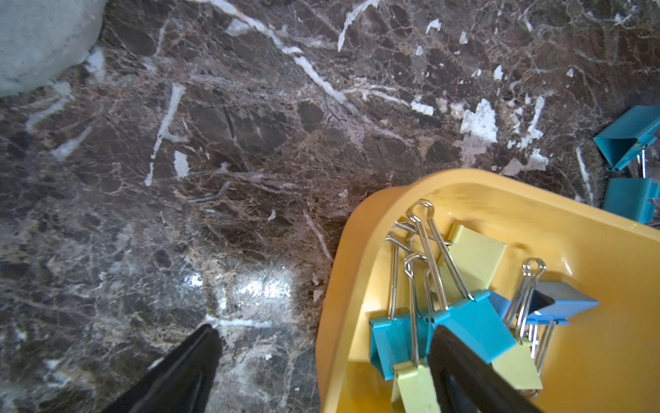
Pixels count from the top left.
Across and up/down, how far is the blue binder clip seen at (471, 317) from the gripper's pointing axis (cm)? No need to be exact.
9 to the right, 3 down

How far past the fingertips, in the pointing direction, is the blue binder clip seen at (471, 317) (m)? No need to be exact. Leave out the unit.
0.03

